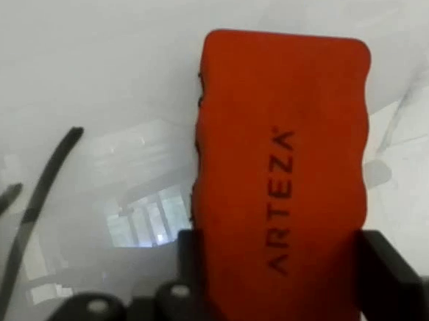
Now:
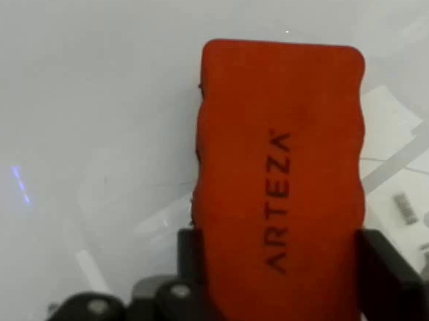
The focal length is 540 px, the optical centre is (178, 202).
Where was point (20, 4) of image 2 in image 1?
out of view
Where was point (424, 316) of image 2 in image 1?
on the gripper
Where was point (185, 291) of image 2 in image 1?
on the gripper
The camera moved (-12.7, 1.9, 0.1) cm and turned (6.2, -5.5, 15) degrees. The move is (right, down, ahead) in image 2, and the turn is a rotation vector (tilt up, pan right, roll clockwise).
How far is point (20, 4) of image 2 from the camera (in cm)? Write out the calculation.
Match in image 1: out of view, so can't triangulate
Depth ≈ 24.0 cm
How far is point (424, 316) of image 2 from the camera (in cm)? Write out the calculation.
Match in image 1: it moves with the camera, so can't triangulate
Depth ≈ 11.4 cm
